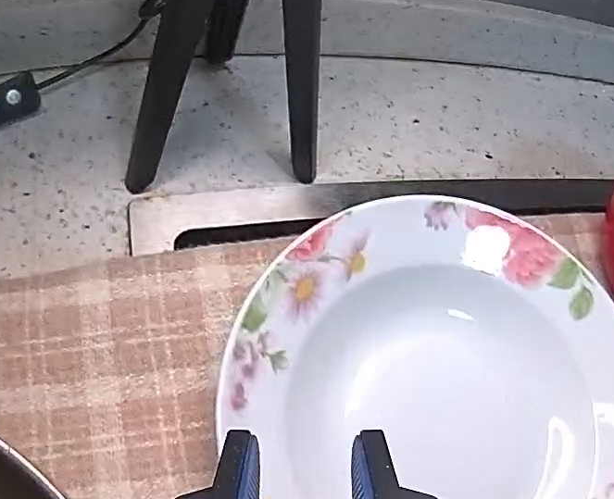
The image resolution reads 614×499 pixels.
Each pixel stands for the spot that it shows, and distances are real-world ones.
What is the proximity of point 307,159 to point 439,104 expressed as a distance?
0.115 m

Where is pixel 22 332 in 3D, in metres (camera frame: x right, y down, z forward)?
(-0.109, 0.030, 0.197)

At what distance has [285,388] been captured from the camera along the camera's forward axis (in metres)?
0.190

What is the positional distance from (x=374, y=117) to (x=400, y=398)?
0.573ft

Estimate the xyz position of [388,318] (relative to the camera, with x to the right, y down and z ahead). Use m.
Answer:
(0.032, 0.026, 0.219)

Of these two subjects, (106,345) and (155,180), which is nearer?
(106,345)

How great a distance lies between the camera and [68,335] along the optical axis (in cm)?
20.1

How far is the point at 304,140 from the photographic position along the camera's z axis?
264 millimetres

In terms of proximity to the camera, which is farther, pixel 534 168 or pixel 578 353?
pixel 534 168

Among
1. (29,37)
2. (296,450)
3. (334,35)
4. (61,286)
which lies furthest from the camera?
(334,35)

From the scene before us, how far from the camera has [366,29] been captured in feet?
1.057

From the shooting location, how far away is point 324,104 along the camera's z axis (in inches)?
12.60

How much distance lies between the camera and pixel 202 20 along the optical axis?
0.653ft

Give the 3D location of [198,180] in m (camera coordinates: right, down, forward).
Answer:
(-0.054, -0.035, 0.279)

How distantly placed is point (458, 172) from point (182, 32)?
182 mm

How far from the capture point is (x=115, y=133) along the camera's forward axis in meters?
0.282

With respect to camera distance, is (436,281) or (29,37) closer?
(436,281)

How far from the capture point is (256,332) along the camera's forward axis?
187 millimetres

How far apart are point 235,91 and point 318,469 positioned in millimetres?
211

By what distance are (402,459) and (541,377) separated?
0.071 metres

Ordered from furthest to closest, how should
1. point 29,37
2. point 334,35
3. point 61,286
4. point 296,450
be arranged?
point 334,35 > point 29,37 > point 61,286 > point 296,450

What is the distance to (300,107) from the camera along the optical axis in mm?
247

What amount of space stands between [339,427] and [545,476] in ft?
0.294
